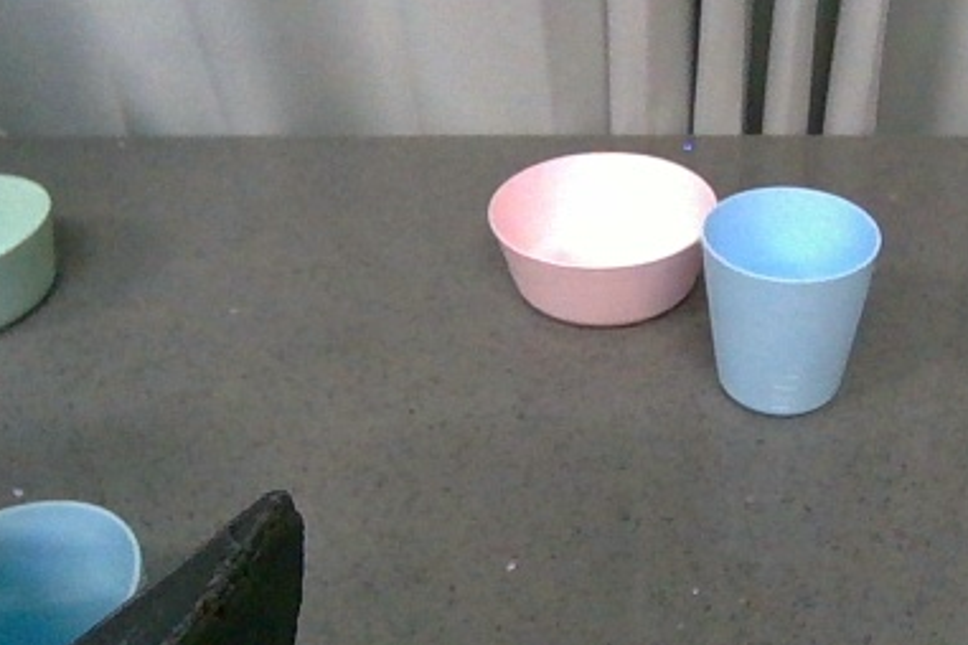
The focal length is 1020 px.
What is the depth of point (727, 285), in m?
0.425
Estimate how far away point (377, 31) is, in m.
0.694
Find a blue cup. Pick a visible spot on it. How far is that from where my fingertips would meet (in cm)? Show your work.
Where the fingertips would meet: pixel (712, 515), depth ≈ 10.0 cm
Blue cup: pixel (793, 252), depth ≈ 47.9 cm
Forward = object depth - fingertip depth = 47.9 - 10.0 = 37.9 cm
Right of the fingertips ≈ 6.8 cm
Down from the fingertips ≈ -4.0 cm
Distance = √(forward² + right² + down²) = √(37.9² + 6.8² + (-4.0)²) = 38.7 cm
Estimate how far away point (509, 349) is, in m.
0.509
